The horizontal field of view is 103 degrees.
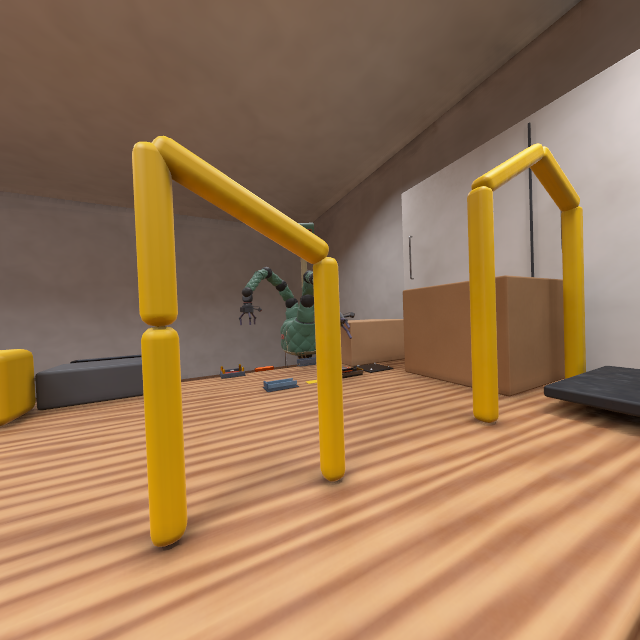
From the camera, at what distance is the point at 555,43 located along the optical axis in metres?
1.824

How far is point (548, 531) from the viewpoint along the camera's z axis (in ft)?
1.274

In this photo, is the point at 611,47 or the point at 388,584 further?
the point at 611,47

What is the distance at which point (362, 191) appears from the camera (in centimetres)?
390.7

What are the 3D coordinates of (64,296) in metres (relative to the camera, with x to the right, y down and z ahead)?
(-4.198, -0.386, 4.116)

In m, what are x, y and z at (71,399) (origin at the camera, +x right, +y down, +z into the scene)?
(-1.057, 0.338, 1.065)

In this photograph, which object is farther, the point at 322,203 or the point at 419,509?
the point at 322,203

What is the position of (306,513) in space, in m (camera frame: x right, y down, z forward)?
(-0.024, 0.341, 0.442)

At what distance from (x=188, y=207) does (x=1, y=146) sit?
2.116 metres

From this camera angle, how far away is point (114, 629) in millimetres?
284

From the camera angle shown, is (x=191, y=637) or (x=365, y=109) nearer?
(x=191, y=637)

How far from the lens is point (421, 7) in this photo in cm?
170.5

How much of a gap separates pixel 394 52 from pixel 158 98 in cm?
211.8

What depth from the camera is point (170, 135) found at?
2792 mm

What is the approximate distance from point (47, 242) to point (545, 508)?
617.6cm

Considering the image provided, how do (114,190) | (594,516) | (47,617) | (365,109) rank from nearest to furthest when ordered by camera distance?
(47,617), (594,516), (365,109), (114,190)

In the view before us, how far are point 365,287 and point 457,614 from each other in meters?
3.789

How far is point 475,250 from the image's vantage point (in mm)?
761

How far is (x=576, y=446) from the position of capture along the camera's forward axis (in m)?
0.621

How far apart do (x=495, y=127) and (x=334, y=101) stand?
58.34 inches

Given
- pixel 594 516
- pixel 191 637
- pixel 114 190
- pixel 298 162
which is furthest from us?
pixel 114 190

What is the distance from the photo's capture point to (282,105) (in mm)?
2452

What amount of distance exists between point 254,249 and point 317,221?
1502 millimetres
